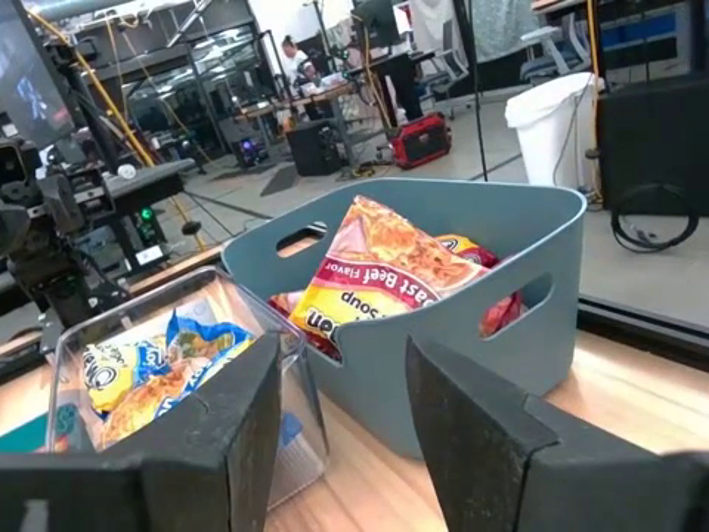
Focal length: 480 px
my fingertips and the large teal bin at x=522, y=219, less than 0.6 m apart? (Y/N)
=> Y
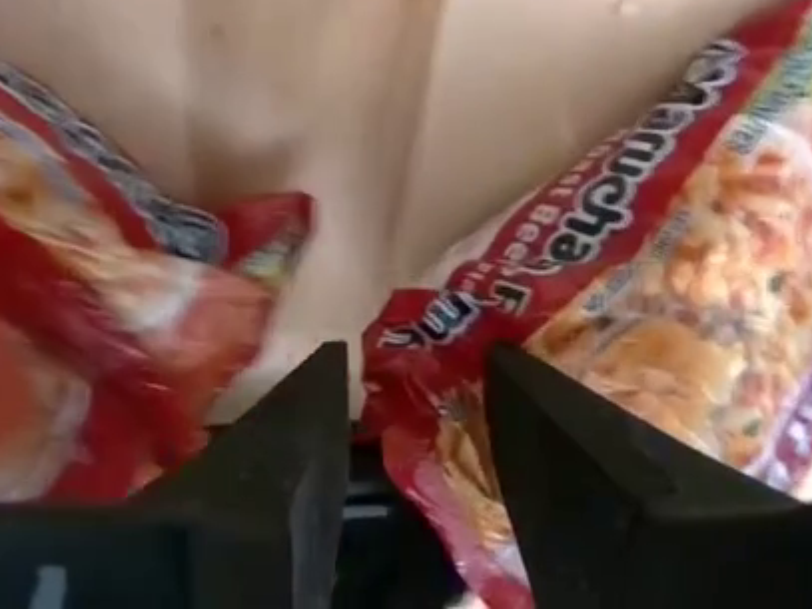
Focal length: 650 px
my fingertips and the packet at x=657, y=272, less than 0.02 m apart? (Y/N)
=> N
